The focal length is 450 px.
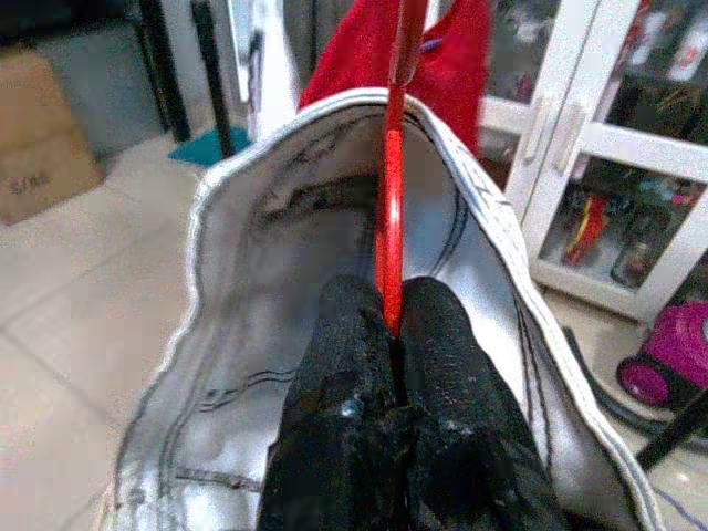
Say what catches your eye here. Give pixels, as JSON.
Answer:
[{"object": "red hanger", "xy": [389, 166]}]

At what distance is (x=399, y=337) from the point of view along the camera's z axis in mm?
76

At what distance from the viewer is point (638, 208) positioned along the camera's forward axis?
89.6cm

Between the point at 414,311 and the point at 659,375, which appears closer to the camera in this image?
the point at 414,311

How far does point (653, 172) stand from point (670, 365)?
0.360 meters

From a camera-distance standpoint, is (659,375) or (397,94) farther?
(659,375)

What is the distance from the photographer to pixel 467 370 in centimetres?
6.4

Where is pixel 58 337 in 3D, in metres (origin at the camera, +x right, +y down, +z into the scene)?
(-0.645, 0.169, 0.974)

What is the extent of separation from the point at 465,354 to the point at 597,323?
109.5 centimetres

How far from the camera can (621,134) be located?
81.0cm

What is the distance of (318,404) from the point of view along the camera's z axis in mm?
59

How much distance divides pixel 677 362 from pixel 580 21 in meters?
0.625

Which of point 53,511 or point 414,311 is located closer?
point 414,311

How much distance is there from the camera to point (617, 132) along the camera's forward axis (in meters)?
0.811

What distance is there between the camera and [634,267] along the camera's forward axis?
0.952 meters

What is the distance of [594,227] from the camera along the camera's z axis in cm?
94.4

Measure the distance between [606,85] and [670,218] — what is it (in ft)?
0.944

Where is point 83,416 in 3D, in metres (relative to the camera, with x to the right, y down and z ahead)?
(-0.516, 0.297, 0.852)
